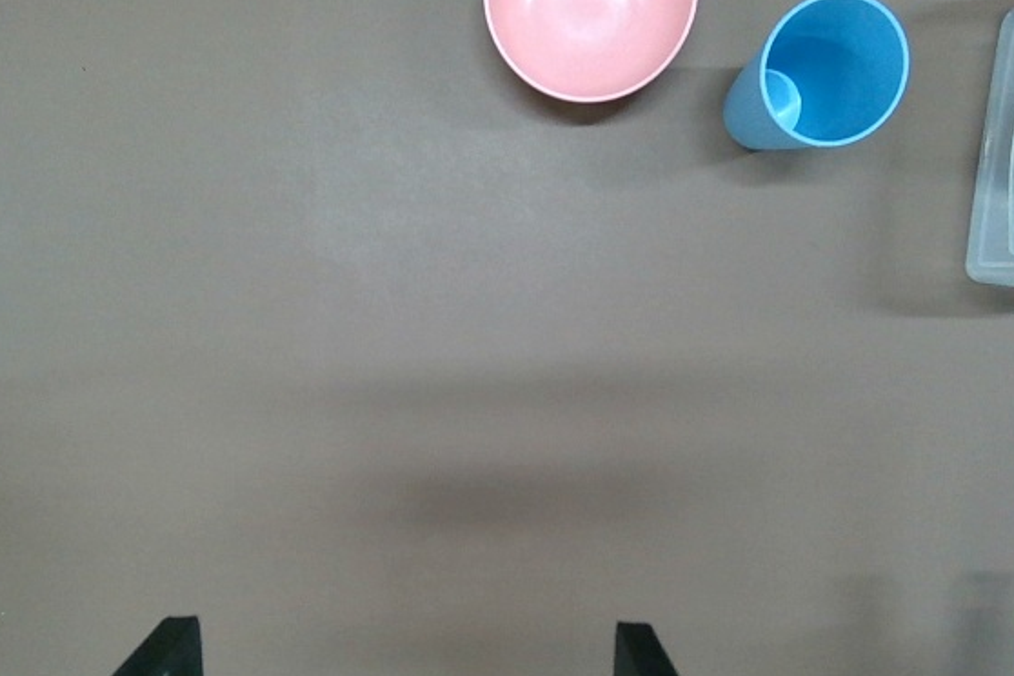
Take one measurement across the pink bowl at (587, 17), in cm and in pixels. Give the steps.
Physical size ≈ 13.0 cm
Edges: (487, 22), (691, 22)
Apparent size = 691 − 487 = 204 px
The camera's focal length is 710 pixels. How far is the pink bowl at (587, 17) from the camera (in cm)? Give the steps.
Depth = focal length × physical size / apparent size = 710 × 13.0 / 204 = 45.2 cm
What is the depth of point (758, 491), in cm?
54.7
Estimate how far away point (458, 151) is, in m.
0.51
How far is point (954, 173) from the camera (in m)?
0.50
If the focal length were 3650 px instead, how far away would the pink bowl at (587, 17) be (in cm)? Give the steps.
Depth = focal length × physical size / apparent size = 3650 × 13.0 / 204 = 232.6 cm
